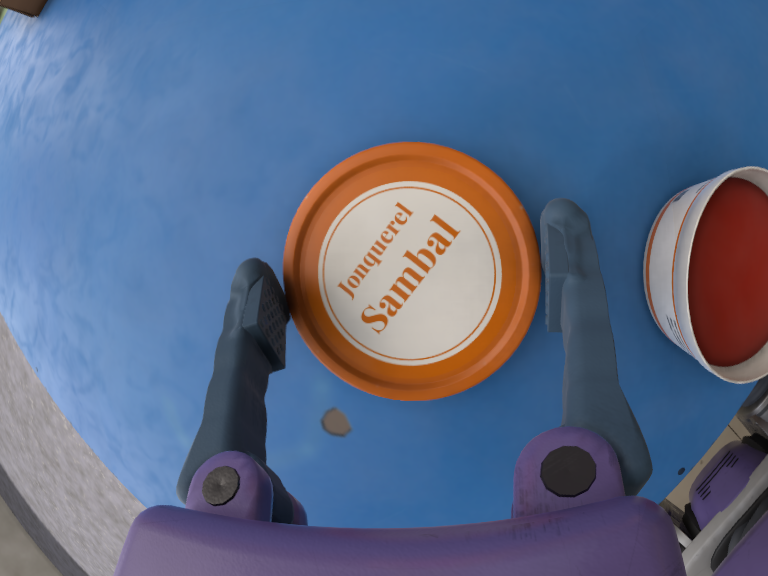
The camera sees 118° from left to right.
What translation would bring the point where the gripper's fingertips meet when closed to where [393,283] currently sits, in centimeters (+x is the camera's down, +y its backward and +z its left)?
(0.9, 0.0, 0.4)

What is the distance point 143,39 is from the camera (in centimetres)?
18.2

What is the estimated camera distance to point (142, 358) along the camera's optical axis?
0.689 ft

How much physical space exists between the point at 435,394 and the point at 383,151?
9.2cm

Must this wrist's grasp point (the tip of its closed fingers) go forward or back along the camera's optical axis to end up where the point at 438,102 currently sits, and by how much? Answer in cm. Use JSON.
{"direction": "forward", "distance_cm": 2.2}

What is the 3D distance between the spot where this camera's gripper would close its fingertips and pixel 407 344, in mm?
32

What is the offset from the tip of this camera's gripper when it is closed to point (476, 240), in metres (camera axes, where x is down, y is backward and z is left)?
(-0.006, 0.007, -0.025)

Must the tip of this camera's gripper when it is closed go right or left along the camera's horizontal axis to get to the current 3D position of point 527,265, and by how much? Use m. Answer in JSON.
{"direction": "right", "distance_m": 0.043}

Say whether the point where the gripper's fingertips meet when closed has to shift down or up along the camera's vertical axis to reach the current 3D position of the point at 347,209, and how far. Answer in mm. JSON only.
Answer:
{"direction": "up", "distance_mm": 19}

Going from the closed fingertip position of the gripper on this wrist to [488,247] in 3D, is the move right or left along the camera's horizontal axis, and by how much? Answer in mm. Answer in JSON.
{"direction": "right", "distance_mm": 29}

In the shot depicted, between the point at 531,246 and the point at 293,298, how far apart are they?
0.299 ft

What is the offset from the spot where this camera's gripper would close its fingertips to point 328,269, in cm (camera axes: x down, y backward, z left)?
(0.4, -0.4, 2.9)

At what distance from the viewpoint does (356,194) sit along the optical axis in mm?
134

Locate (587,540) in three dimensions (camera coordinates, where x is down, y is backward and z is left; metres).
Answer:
(0.029, -0.031, -0.023)

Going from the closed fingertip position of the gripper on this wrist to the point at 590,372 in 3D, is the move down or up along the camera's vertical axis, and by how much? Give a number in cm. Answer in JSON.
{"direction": "down", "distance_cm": 2.7}

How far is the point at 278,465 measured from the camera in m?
0.199

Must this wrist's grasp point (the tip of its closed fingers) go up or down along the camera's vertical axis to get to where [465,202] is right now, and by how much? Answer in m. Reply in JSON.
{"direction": "up", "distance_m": 0.020}

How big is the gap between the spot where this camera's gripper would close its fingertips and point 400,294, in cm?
1.3

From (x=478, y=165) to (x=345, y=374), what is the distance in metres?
0.093

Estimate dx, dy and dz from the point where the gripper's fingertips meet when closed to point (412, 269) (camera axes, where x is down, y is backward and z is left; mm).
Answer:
(4, 2, -3)
